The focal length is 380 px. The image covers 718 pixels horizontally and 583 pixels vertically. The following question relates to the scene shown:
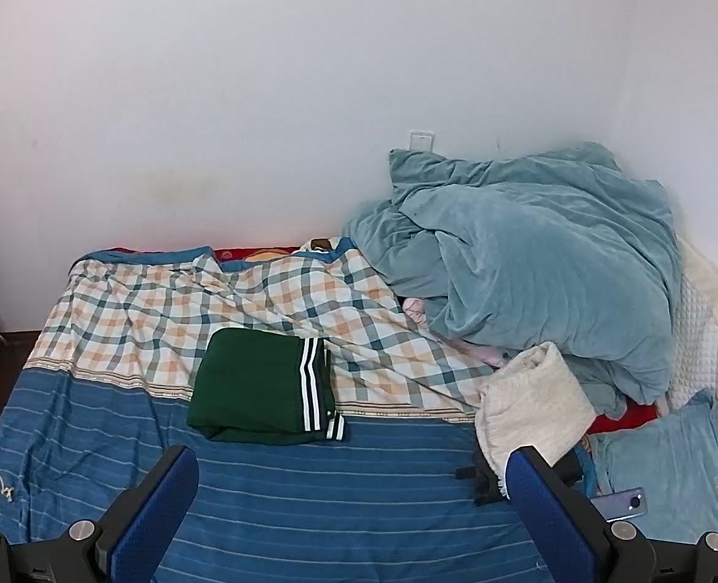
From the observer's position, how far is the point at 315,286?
4.288ft

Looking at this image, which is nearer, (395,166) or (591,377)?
(591,377)

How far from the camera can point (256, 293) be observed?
132.7 centimetres

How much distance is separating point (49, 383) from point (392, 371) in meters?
1.095

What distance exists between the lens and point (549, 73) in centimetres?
116.5

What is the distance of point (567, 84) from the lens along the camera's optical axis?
47.00 inches

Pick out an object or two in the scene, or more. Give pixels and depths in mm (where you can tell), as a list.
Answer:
- phone (623,505): 728 mm
- cream cloth (536,406): 831 mm
- teal pillow (681,477)
- crumpled teal blanket (527,274): 920 mm
- blue cover (342,570): 635 mm

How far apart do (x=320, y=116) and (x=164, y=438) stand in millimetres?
1102

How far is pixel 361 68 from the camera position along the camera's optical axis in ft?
3.637

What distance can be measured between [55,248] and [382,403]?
57.49 inches

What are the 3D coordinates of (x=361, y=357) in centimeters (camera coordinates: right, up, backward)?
(0.6, -19.3, -110.4)

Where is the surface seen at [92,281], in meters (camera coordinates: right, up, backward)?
(-1.073, 0.078, -1.263)

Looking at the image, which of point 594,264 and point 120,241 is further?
point 120,241

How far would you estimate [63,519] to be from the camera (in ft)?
1.955

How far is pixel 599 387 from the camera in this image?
3.290ft

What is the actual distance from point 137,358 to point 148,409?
0.202 metres

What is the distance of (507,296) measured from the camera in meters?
0.926
